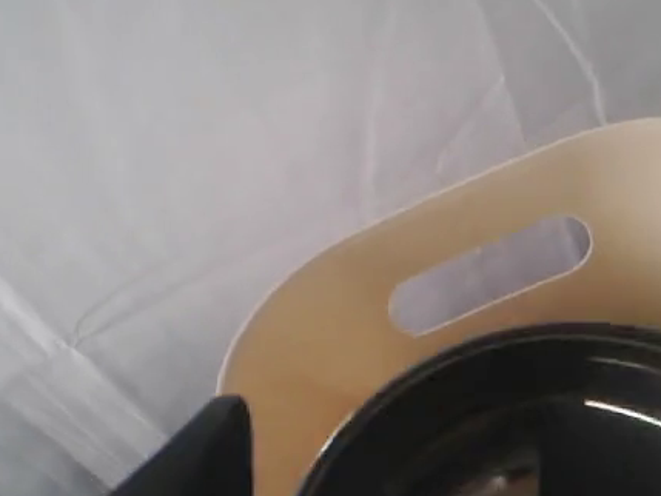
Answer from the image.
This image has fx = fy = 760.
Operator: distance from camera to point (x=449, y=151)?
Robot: 37.3 cm
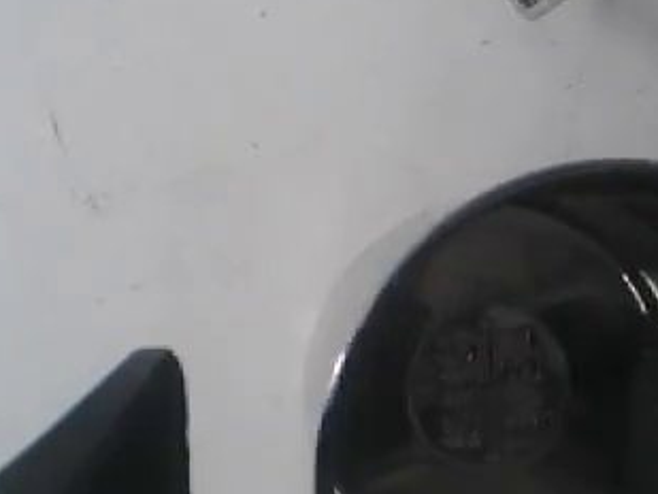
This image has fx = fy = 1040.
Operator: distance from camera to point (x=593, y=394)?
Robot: 20.2 cm
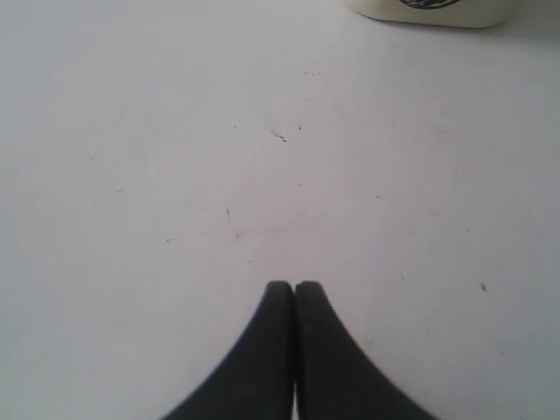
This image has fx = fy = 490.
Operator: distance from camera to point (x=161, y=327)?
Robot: 22.7 cm
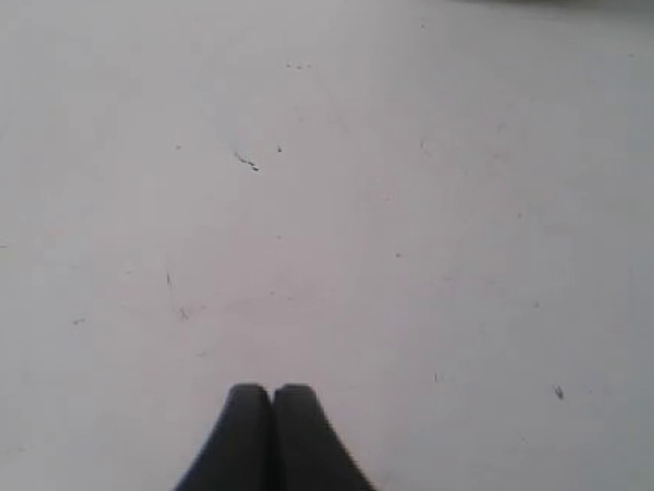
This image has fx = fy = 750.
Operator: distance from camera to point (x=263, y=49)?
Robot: 36.4 cm
